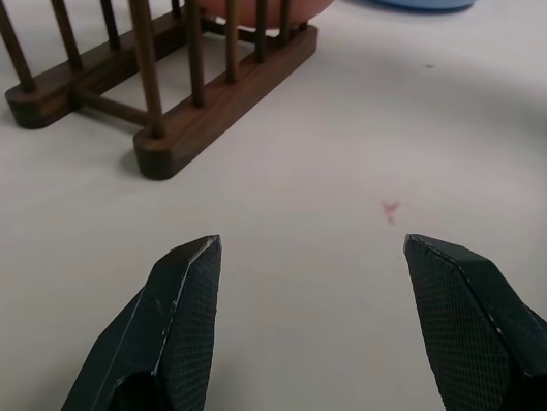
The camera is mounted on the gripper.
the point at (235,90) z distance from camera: 0.258 m.
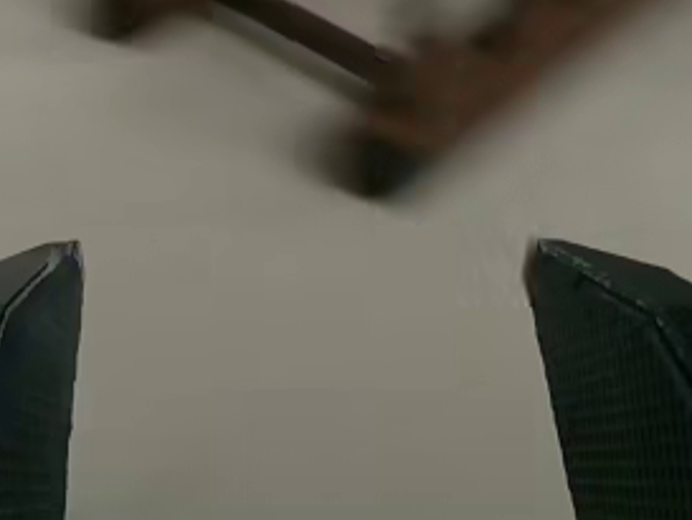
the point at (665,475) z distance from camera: 0.079 m.
